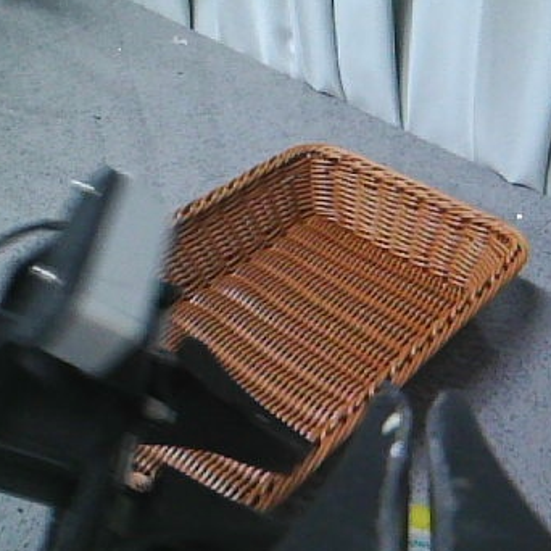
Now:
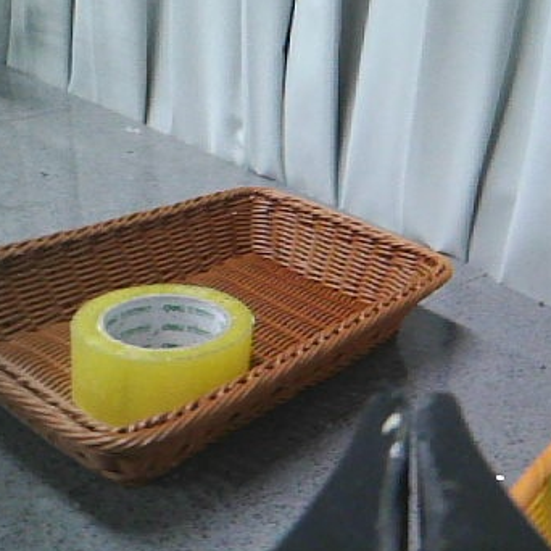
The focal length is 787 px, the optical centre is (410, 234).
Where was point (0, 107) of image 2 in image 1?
[43, 23]
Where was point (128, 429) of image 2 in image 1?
hidden
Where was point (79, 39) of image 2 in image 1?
out of view
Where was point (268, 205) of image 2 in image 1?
[326, 164]
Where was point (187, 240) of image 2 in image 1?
[247, 219]
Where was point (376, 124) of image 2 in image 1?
[438, 46]
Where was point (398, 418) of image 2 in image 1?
on the gripper
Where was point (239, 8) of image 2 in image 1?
out of view
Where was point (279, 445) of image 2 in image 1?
hidden
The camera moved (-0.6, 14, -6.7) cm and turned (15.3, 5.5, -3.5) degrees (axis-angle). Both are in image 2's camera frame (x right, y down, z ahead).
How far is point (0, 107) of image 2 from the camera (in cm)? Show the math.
In image 1: (43, 23)
Lens distortion: small
Corrected for the turn = (43, 23) rotated by (-15.3, -5.5, 3.5) degrees = (-29, 209)
Parallax in y = 209 − 107 = 102 px
Pixels from centre = 209 − 234 = -25 px
Depth = (focal length × move down − pixels from centre × move ahead) ÷ parallax = (787 × 14 − (-25) × (-6.7)) ÷ 102 = (11018 − 167.5) ÷ 102 = 10850.5 ÷ 102 = 106.4 cm
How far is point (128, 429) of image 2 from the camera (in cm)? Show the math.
In image 1: hidden, so can't triangulate
Depth ≈ 40.2 cm
